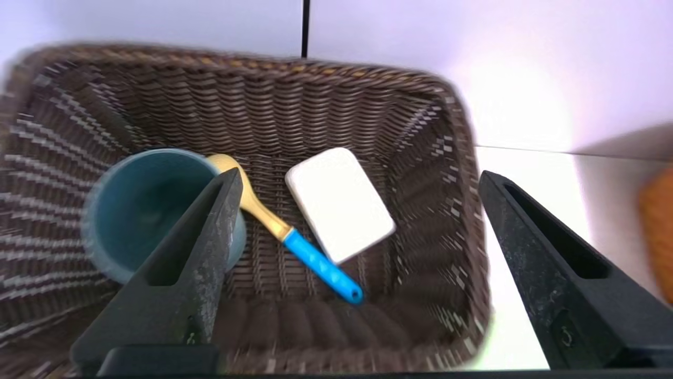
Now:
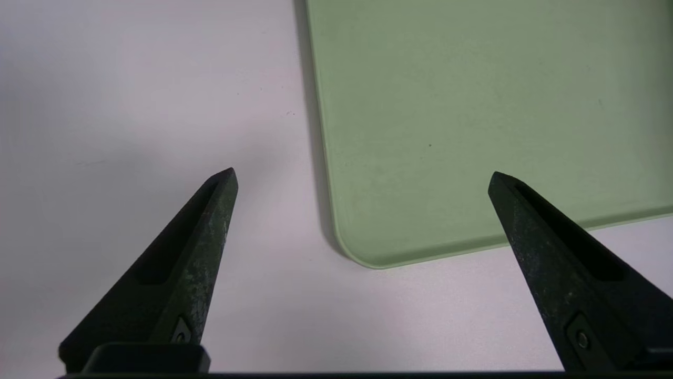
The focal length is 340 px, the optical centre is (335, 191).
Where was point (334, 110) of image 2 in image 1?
out of view
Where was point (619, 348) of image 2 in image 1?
on the gripper
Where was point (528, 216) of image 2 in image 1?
on the gripper
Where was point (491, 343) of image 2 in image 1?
out of view
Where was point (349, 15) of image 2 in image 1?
out of view
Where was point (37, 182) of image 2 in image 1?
out of view
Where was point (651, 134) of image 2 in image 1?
out of view
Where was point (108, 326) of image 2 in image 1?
on the gripper
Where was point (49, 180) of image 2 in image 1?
out of view
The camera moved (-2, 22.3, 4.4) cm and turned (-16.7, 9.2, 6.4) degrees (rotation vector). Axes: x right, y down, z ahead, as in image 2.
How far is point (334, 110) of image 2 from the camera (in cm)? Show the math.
Match in image 1: out of view, so can't triangulate
Depth by eye ≈ 25.2 cm
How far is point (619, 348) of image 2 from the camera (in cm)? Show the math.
Match in image 1: it moves with the camera, so can't triangulate
Depth by eye ≈ 6.6 cm
